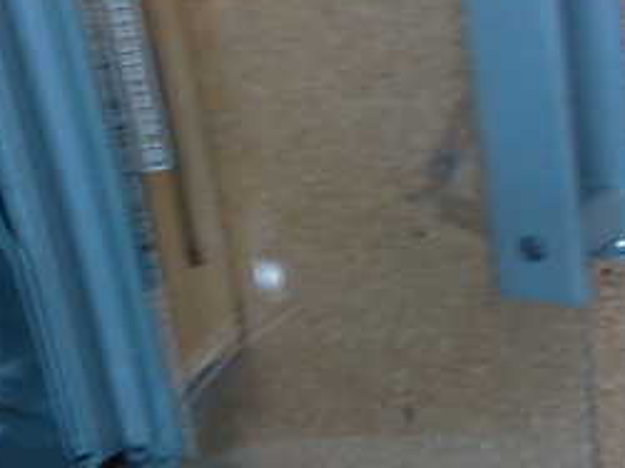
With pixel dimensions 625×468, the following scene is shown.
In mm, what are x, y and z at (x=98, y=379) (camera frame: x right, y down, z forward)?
(-80, 54, 287)

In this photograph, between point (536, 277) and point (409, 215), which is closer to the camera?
point (536, 277)

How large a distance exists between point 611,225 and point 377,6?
108mm

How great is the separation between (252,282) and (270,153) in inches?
2.41

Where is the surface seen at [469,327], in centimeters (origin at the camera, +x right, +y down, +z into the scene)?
(5.7, 3.4, 27.8)

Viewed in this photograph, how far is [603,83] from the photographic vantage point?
0.205 meters

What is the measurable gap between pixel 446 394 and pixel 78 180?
0.157 meters

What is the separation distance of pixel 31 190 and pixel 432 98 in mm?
142

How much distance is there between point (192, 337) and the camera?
32.2cm

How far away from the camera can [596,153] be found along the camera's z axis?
0.210 m

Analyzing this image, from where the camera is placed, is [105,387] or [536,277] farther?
[105,387]

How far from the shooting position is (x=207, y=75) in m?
0.312

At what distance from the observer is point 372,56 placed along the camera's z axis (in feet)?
0.870

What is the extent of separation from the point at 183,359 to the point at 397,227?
0.306ft

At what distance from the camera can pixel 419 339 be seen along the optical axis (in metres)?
0.292

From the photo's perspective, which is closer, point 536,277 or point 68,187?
point 536,277

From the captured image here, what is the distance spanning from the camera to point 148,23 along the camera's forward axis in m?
0.293

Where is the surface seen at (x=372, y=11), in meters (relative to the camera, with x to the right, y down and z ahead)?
(0.021, -0.077, 0.260)

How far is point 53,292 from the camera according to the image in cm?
27.3

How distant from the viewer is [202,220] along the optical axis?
32.3 cm

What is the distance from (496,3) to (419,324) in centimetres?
14.5
